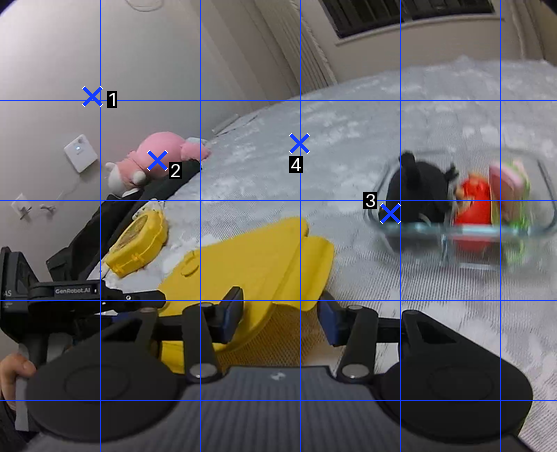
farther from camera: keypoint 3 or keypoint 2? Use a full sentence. Out of keypoint 3 and keypoint 2, the one further from the camera is keypoint 2.
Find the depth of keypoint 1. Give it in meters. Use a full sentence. Keypoint 1 is at a depth of 0.920 metres.
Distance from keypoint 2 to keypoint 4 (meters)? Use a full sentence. The direct distance between keypoint 4 and keypoint 2 works out to 0.661 metres.
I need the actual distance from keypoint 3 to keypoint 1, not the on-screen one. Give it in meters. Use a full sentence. A straight line from keypoint 3 to keypoint 1 would be 1.429 metres long.
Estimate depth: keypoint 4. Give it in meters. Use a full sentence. The range from the camera to keypoint 4 is 0.639 metres.
